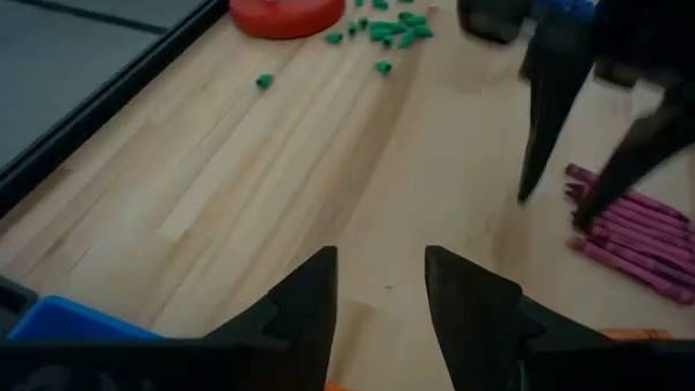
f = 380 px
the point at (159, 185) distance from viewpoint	0.329 m
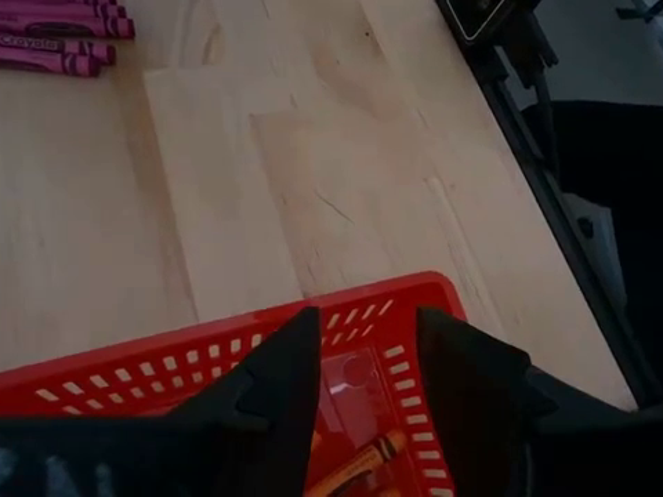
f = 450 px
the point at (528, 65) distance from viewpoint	0.263 m
